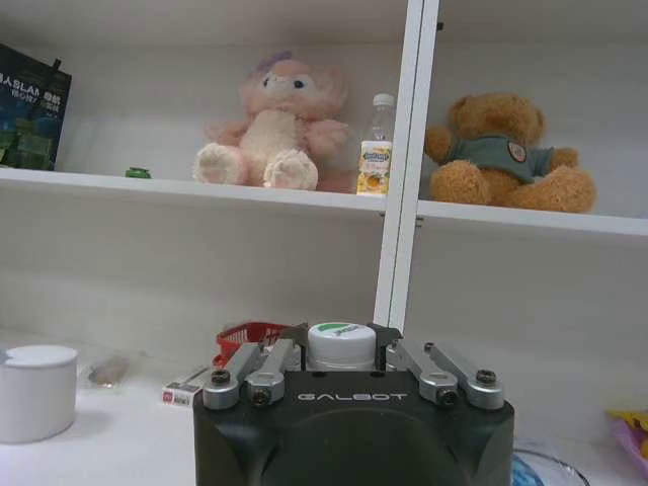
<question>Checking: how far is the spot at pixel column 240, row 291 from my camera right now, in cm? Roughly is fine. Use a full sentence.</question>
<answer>The camera sees the spot at pixel column 240, row 291 at a depth of 79 cm.</answer>
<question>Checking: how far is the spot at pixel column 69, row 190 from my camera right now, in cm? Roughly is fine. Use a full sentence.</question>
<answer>The camera sees the spot at pixel column 69, row 190 at a depth of 73 cm.</answer>
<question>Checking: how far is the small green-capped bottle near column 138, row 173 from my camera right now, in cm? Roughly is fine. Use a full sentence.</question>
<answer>The camera sees the small green-capped bottle near column 138, row 173 at a depth of 63 cm.</answer>
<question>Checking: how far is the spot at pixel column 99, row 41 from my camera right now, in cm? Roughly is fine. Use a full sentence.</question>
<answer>The camera sees the spot at pixel column 99, row 41 at a depth of 85 cm.</answer>
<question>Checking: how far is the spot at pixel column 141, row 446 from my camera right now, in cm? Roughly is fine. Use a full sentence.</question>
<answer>The camera sees the spot at pixel column 141, row 446 at a depth of 49 cm.</answer>
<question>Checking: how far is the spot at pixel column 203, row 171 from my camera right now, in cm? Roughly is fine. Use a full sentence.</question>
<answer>The camera sees the spot at pixel column 203, row 171 at a depth of 57 cm.</answer>
